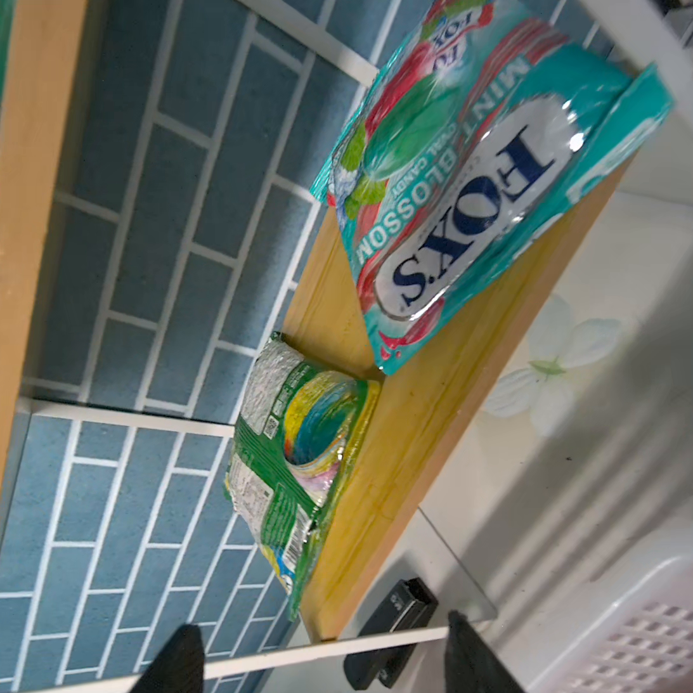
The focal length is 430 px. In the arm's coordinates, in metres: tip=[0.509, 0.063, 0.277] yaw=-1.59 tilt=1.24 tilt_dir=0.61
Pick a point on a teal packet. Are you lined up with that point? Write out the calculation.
Teal packet: pixel (474, 197)
Going straight down, the gripper lands at: (682, 617)
Offset right in the image ≈ 0.014 m (measured parallel to the ground, though from here the point appears left of the landing spot)
Offset up in the image ≈ 0.147 m
Image right, in the arm's axes = (cos(yaw), sin(yaw)) = (cos(-1.59), sin(-1.59)) = (-0.019, -1.000)
Image up, in the arm's axes = (-sin(yaw), cos(yaw)) = (1.000, -0.019)
Move = offset right × image right + offset up × image up = 0.014 × (-0.019, -1.000) + 0.147 × (1.000, -0.019) = (0.147, -0.017) m
New position = tip + move = (0.509, 0.063) + (0.147, -0.017) = (0.656, 0.046) m
Length of the move = √(0.147² + (-0.017)²) = 0.148 m
Lined up (within 0.02 m)? 0.148 ≥ 0.02, so no
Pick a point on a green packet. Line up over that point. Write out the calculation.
Green packet: pixel (297, 461)
Going straight down, the gripper lands at: (682, 617)
Offset right in the image ≈ -0.120 m
Offset up in the image ≈ 0.075 m
Image right, in the arm's axes = (cos(yaw), sin(yaw)) = (cos(-1.59), sin(-1.59)) = (-0.019, -1.000)
Image up, in the arm's axes = (-sin(yaw), cos(yaw)) = (1.000, -0.019)
Move = offset right × image right + offset up × image up = -0.120 × (-0.019, -1.000) + 0.075 × (1.000, -0.019) = (0.077, 0.119) m
New position = tip + move = (0.509, 0.063) + (0.077, 0.119) = (0.586, 0.182) m
Length of the move = √(0.077² + 0.119²) = 0.142 m
Lined up before moving (within 0.02 m)? 0.142 ≥ 0.02, so no
